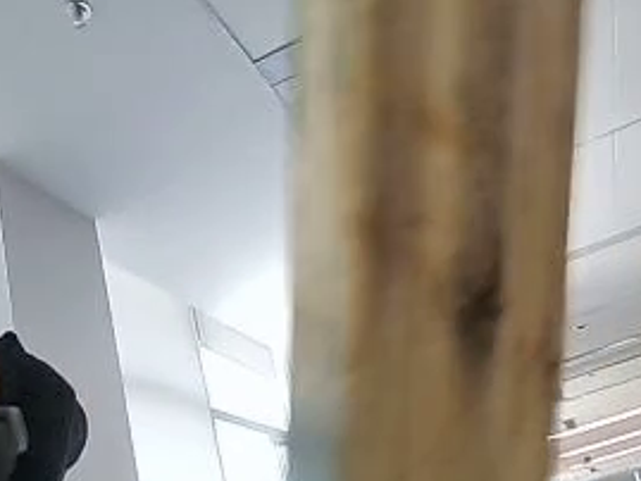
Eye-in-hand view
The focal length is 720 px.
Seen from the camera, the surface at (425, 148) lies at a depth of 3.8 inches.
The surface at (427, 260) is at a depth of 3.7 inches.
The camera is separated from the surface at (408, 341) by 3.7 inches.
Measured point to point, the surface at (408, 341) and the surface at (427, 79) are 1.4 inches apart.
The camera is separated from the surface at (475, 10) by 4.0 inches.
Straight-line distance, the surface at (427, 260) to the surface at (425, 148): 0.6 inches.
